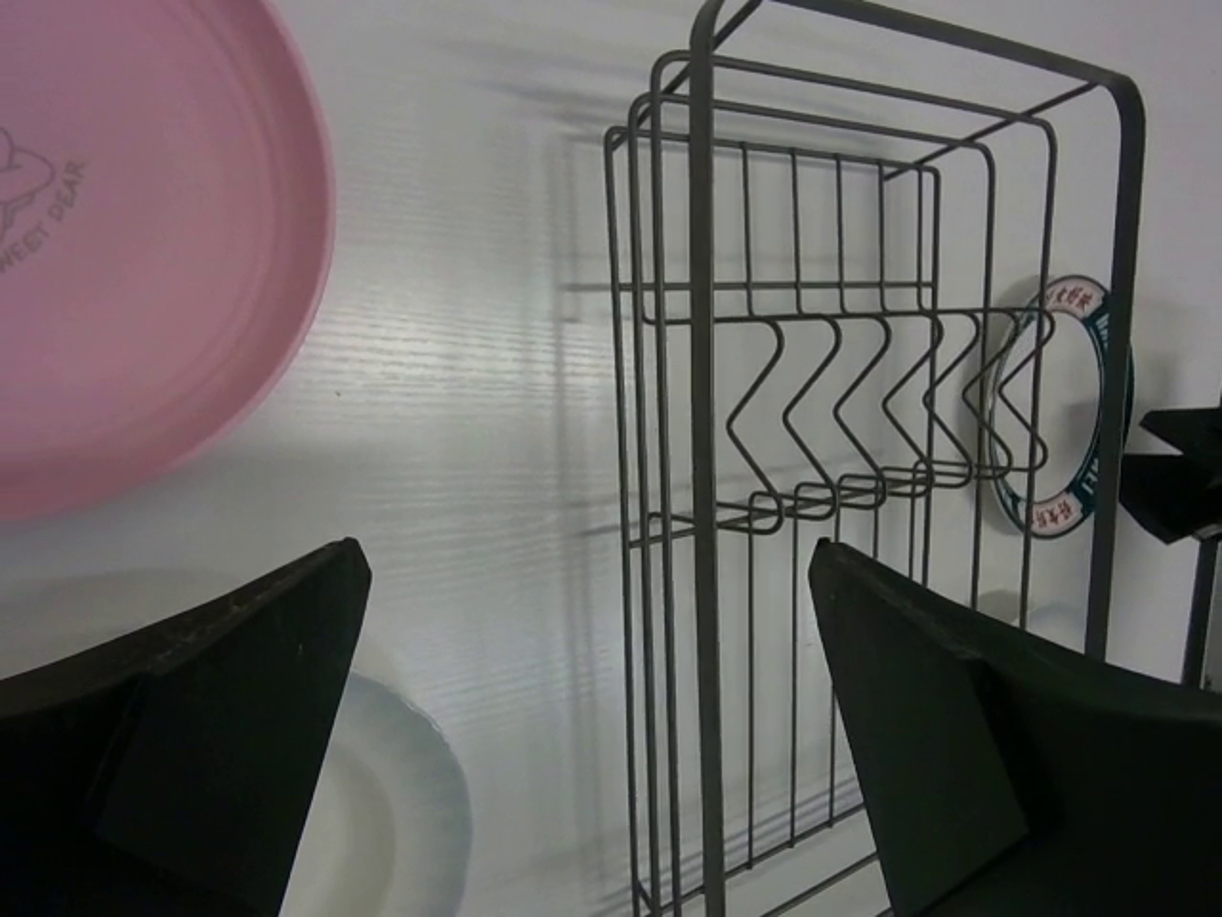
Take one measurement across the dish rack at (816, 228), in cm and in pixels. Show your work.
True span ≈ 23.6 cm
Opposite edges: (619, 458), (1119, 458)
Span in pixels = 1119 - 619 = 500 px
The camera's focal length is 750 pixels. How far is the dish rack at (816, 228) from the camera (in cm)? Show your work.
Distance = focal length × true span / span in pixels = 750 × 23.6 / 500 = 35.4 cm
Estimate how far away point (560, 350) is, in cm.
32.1
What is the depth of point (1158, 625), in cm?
66.5
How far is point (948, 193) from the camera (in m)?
0.438
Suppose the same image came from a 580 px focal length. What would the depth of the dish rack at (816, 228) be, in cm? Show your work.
Distance = focal length × true span / span in pixels = 580 × 23.6 / 500 = 27.4 cm
